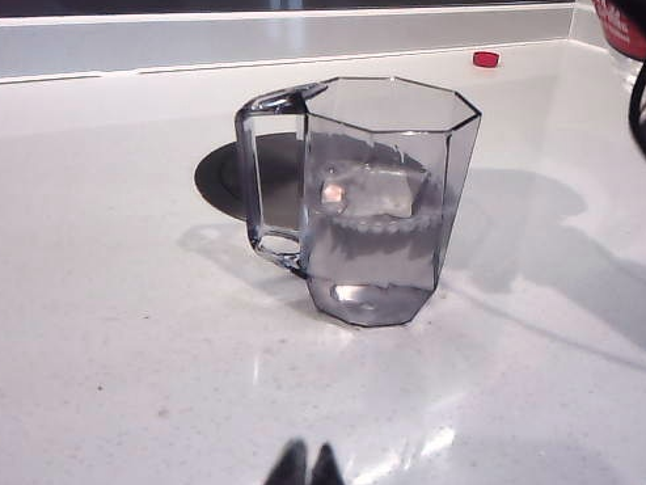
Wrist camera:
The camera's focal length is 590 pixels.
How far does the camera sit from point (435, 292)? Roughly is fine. 31 centimetres.
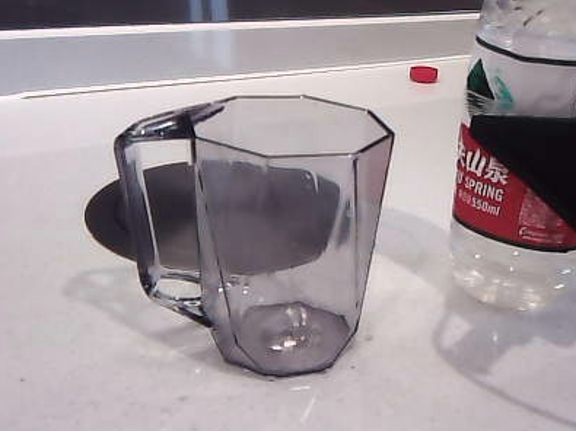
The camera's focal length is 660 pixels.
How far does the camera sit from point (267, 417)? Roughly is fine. 26 centimetres.
